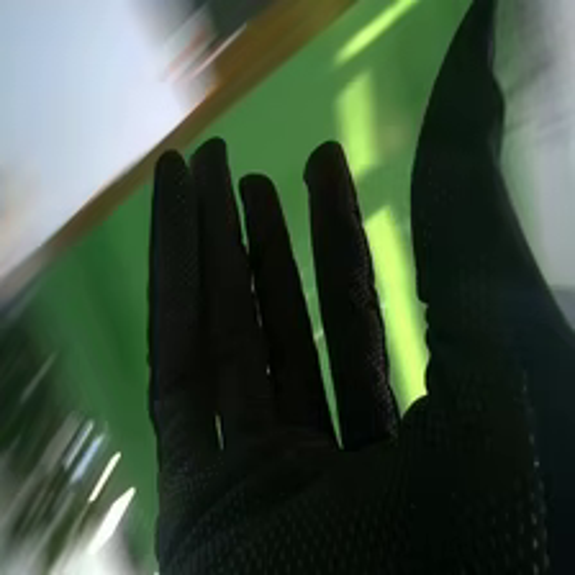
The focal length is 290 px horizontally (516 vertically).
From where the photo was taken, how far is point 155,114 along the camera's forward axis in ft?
0.94

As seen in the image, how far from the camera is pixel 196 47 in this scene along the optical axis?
254 mm

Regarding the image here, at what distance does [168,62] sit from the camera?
24.4cm

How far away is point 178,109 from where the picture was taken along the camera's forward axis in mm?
310

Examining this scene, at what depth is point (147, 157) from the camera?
34.3 cm

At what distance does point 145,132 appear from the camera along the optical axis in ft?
0.98

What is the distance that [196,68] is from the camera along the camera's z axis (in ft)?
0.91

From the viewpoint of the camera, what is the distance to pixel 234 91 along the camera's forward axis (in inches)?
14.75

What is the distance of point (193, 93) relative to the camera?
0.31 meters
